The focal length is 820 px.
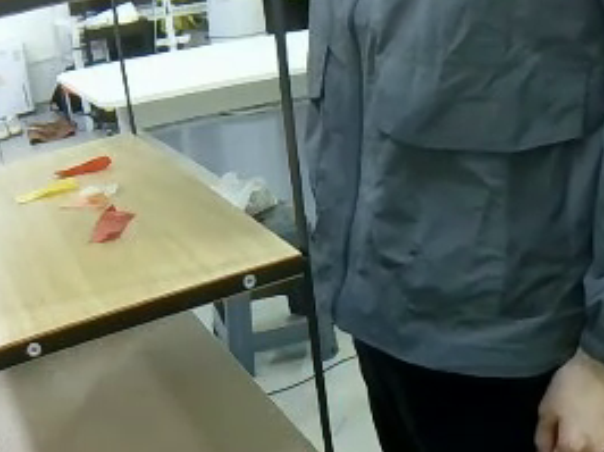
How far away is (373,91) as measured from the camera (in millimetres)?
664

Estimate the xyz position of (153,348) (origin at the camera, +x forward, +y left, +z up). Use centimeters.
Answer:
(74.1, 13.8, -11.0)

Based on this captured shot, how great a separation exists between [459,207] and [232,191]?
168.5 cm

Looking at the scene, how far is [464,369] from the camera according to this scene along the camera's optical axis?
2.224ft

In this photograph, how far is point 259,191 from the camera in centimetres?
234.6

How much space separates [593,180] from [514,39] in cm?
12.3

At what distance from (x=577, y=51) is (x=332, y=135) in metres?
0.252

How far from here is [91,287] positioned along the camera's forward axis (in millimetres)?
475

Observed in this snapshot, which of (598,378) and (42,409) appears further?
(42,409)

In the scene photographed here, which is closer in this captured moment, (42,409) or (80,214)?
(80,214)

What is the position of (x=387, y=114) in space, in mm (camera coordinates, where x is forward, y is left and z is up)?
(643, -66, 89)

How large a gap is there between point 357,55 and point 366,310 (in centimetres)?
22.8

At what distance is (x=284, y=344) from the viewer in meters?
2.448

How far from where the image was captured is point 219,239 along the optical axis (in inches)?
20.69

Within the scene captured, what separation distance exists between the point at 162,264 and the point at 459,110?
25.3cm

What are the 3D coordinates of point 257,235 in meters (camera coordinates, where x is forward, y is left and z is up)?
(0.526, 0.029, -0.005)

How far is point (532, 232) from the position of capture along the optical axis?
62.0 cm

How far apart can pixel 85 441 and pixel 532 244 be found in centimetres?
38.3

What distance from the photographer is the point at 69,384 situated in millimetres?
692

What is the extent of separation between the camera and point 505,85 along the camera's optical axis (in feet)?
1.919
